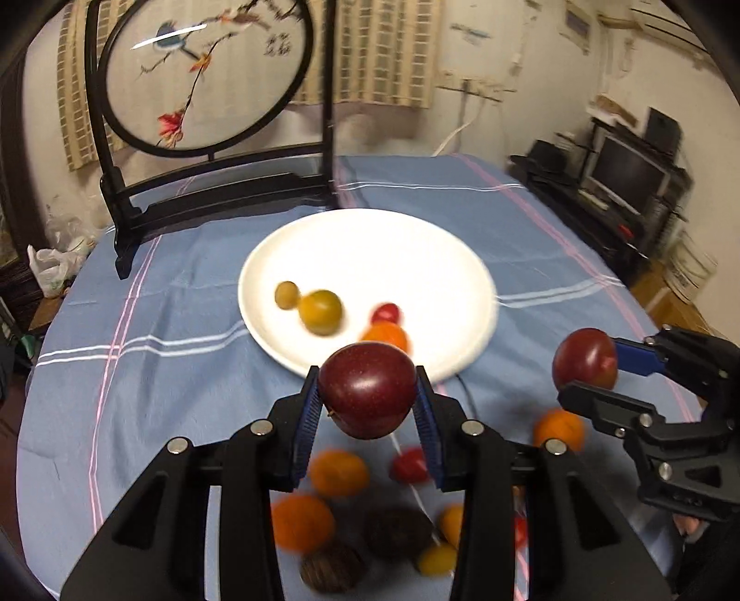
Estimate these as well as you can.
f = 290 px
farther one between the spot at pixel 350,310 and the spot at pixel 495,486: The spot at pixel 350,310.
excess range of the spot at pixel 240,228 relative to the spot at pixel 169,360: 153 mm.
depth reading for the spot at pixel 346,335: 256 mm.
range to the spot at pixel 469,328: 249 mm.
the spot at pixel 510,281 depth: 333 mm.
